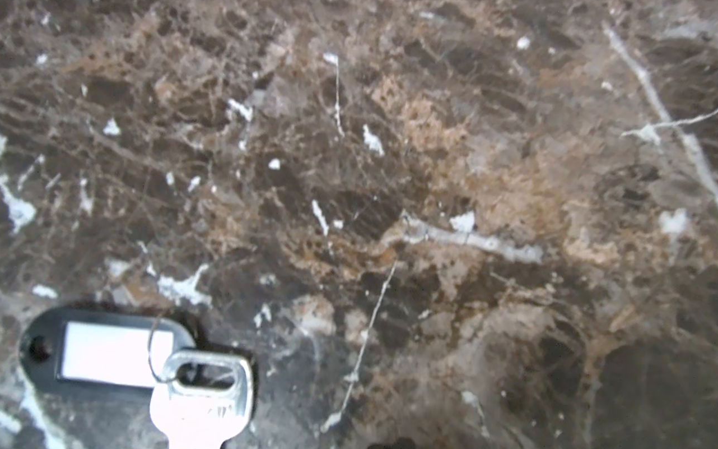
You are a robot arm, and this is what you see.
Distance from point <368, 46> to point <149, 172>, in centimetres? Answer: 7.6
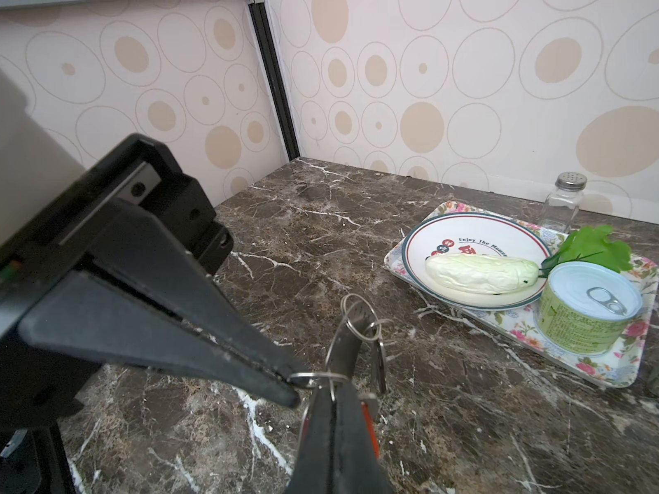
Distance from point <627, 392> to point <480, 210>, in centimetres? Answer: 29.5
